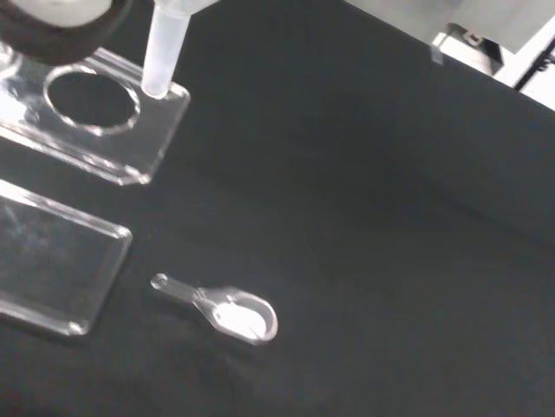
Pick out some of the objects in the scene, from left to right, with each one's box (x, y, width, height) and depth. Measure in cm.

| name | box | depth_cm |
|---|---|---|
| clear plastic tray | [0, 181, 132, 155] | 40.4 |
| clear acrylic stand | [0, 43, 190, 142] | 49.3 |
| clear plastic scoop | [151, 274, 127, 71] | 43.4 |

